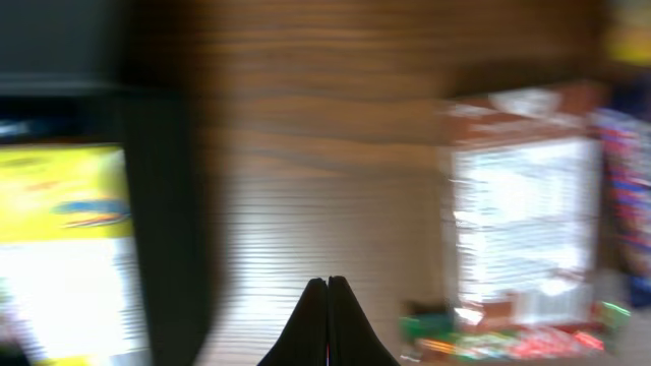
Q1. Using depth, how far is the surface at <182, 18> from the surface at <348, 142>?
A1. about 12.5cm

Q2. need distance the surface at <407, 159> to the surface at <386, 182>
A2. about 2.0cm

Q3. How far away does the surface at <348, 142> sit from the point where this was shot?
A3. about 21.0cm

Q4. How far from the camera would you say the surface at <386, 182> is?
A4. about 21.5cm

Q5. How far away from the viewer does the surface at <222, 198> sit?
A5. about 22.2cm

